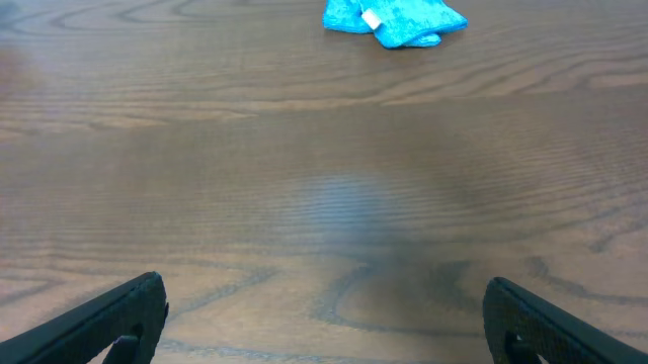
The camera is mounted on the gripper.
Is the separation between the blue cloth at (415, 19) and the tool tip below 10 inches?
Options: No | Yes
No
